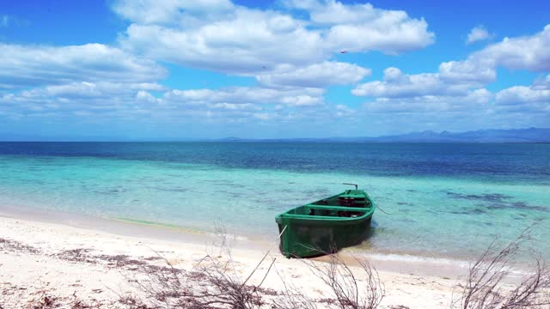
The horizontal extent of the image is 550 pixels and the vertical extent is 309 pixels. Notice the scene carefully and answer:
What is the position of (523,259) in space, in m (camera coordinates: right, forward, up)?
(6.22, 10.38, -2.63)

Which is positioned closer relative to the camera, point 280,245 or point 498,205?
point 280,245

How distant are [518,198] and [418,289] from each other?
16501 mm

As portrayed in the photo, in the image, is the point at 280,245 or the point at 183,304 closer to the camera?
the point at 183,304

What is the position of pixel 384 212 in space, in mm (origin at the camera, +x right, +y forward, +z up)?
(4396, 16641, -2327)

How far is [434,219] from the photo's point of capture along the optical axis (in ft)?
50.6

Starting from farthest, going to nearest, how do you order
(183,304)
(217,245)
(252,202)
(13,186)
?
(13,186) → (252,202) → (217,245) → (183,304)

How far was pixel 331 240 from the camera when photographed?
33.7ft

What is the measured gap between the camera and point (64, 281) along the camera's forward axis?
6387 mm

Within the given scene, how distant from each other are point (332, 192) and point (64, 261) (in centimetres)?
1627

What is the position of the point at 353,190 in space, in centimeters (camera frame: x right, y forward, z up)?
(320, 1686, -148)

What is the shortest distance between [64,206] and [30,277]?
39.4 ft

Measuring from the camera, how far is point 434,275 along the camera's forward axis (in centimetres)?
935

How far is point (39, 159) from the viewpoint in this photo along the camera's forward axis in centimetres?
5241

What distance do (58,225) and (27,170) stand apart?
79.6 feet

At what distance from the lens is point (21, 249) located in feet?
30.7

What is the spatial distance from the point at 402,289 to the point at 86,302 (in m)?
5.40

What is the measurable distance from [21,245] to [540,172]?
4081 centimetres

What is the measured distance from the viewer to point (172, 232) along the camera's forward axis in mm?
13211

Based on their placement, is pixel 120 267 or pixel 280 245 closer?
pixel 120 267

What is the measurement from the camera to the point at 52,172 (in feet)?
105

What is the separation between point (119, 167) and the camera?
39.0 m

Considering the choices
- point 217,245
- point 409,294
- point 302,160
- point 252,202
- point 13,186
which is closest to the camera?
point 409,294
